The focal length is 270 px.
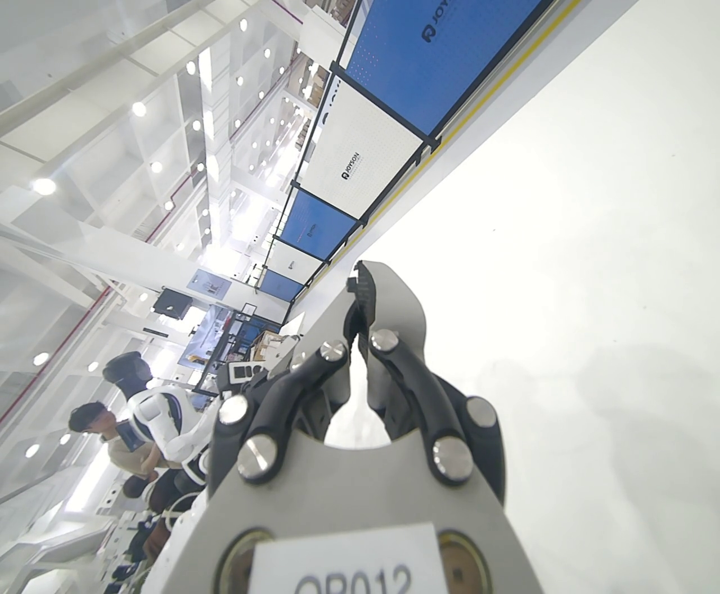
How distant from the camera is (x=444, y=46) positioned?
175.0 centimetres

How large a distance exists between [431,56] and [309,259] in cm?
295.3

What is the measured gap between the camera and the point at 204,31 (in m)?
5.260

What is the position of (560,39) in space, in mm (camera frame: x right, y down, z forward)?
(1044, -1305, 1342)

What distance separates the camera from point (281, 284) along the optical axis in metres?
4.993

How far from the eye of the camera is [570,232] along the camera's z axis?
241 millimetres

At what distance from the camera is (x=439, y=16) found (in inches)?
64.19

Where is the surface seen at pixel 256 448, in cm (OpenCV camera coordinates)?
(-2.6, 4.0, 6.1)

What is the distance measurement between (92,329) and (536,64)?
26.833ft

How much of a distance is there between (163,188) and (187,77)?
254.3 centimetres

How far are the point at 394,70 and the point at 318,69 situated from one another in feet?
23.970

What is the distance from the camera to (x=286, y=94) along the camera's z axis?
709.1cm

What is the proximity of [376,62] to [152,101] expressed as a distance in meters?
6.011

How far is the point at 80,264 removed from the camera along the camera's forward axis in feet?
14.473

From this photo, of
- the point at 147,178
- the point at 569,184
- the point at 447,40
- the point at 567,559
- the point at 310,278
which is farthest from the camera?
the point at 147,178

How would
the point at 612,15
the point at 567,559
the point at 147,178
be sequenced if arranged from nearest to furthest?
the point at 567,559 → the point at 612,15 → the point at 147,178

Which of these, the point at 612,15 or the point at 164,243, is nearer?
the point at 612,15

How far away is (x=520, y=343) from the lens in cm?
23.9

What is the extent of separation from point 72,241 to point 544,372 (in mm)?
6810

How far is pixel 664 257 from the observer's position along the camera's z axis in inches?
6.89

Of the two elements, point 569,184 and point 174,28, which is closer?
point 569,184

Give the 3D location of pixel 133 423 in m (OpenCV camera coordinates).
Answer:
(-1.236, 0.746, 1.335)

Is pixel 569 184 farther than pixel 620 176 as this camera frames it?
Yes
